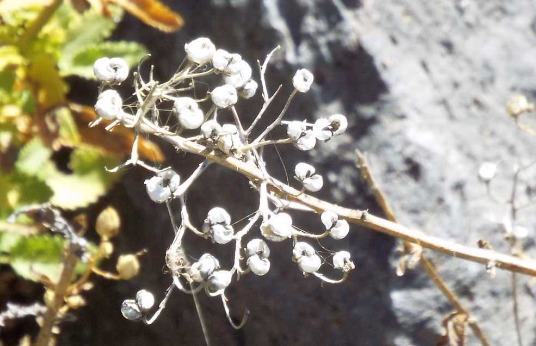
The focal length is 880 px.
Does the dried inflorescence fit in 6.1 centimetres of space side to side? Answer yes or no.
Yes.

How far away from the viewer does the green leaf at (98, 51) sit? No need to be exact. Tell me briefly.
20 centimetres.

